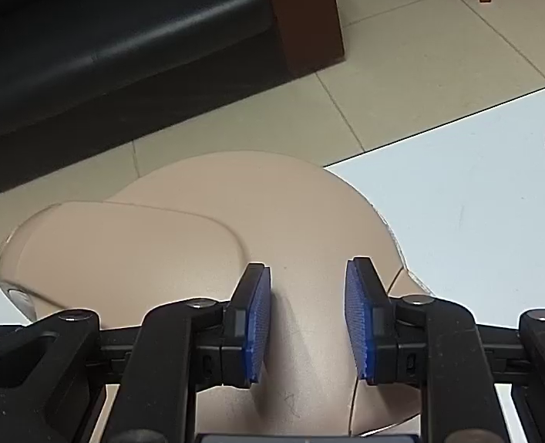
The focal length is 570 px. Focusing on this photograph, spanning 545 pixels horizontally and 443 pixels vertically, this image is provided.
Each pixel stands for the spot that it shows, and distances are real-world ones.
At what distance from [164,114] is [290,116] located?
0.428m

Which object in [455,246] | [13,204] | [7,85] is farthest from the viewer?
[13,204]

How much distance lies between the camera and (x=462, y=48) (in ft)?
6.101

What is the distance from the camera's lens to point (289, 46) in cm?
184.2

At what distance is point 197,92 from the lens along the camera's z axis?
1877mm

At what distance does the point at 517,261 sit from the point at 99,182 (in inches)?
63.02

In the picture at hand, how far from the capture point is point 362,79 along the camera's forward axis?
187.8 cm

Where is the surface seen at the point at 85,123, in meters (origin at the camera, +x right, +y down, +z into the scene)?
(-0.634, -0.319, 1.853)

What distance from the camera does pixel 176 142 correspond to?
1878mm

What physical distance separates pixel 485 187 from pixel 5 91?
1.531 meters

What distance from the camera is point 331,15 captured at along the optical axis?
1802mm

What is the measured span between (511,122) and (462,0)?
1.744 metres

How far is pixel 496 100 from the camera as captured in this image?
1.684 meters

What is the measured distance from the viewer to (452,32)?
1.914 m

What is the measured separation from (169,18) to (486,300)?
1438 mm

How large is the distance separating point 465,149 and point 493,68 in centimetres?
143.9

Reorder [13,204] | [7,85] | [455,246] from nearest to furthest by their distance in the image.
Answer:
1. [455,246]
2. [7,85]
3. [13,204]

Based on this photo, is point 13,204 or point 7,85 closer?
point 7,85

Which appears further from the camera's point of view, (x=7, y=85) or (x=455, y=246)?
(x=7, y=85)

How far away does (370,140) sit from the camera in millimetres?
1715

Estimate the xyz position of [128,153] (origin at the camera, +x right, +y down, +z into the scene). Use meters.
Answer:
(-0.487, -0.222, 1.887)

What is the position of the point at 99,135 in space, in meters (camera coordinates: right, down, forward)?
(-0.595, -0.282, 1.886)
